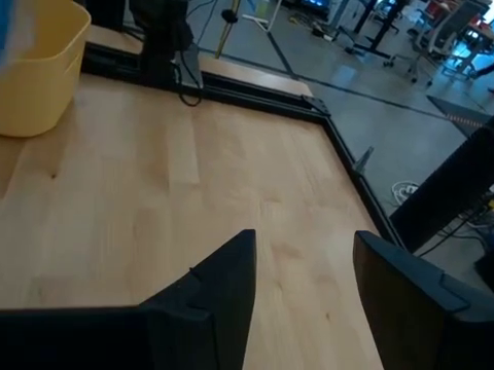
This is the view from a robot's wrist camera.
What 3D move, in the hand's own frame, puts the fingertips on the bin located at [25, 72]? 26.6 centimetres to the left / 4.6 centimetres up / 26.3 centimetres forward
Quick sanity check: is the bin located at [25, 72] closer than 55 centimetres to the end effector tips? yes
